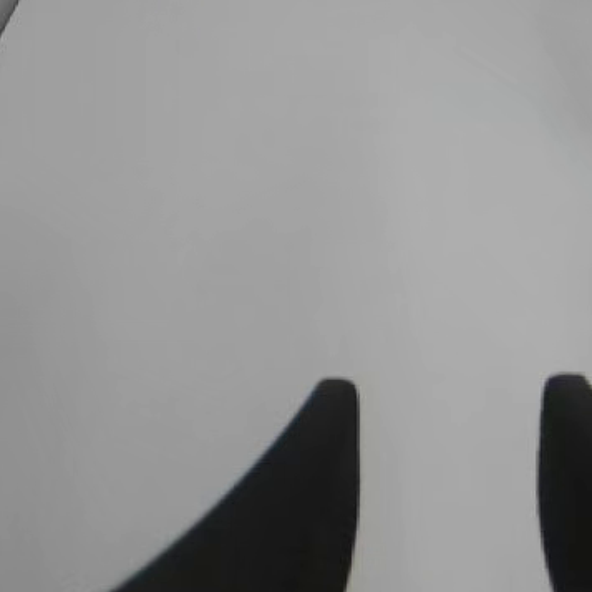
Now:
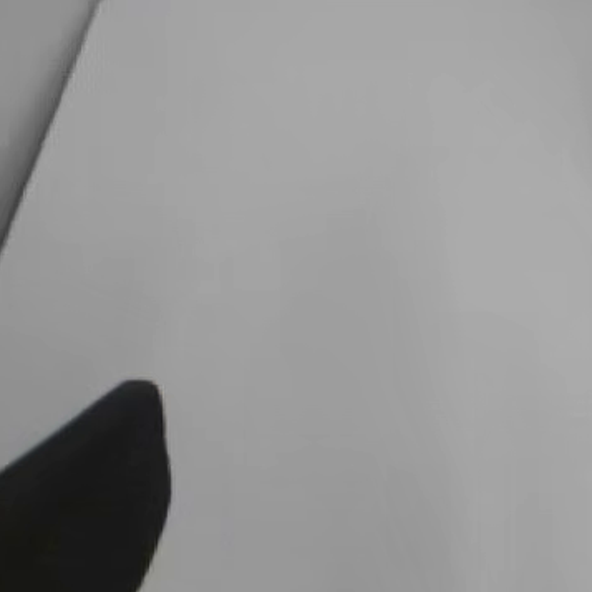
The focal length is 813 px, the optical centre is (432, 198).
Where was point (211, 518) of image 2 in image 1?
[149, 413]
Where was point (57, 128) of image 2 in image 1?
[8, 46]
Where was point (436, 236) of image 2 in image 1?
[387, 166]
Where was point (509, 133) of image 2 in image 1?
[464, 76]
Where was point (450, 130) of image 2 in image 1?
[406, 70]
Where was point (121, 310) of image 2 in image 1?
[67, 220]
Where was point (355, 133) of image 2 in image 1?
[312, 68]
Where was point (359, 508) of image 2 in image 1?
[297, 408]
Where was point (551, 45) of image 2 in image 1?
out of view
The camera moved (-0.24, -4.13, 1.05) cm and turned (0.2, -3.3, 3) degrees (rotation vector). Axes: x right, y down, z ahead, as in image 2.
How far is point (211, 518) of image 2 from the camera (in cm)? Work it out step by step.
Same point in image 1: (149, 413)
Lens distortion: small
With the camera's turn undone = (149, 413) rotated by (-0.2, 3.3, -3) degrees = (212, 425)
Disparity in y = 425 − 518 = -93 px
Pixels from centre = 425 − 198 = 227 px
Depth = (focal length × move down − pixels from centre × move ahead) ÷ disparity = (813 × (-4.13) − 227 × 1.05) ÷ (-93) = (-3357.69 − 238.35) ÷ (-93) = -3596.04 ÷ (-93) = 38.7 cm
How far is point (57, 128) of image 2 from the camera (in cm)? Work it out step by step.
Same point in image 1: (8, 46)
Lens distortion: small
With the camera's turn undone = (8, 46) rotated by (-0.2, 3.3, -3) degrees = (59, 74)
Disparity in y = 74 − 128 = -54 px
Pixels from centre = 74 − 198 = -124 px
Depth = (focal length × move down − pixels from centre × move ahead) ÷ disparity = (813 × (-4.13) − (-124) × 1.05) ÷ (-54) = (-3357.69 − (-130.2)) ÷ (-54) = -3227.49 ÷ (-54) = 59.8 cm
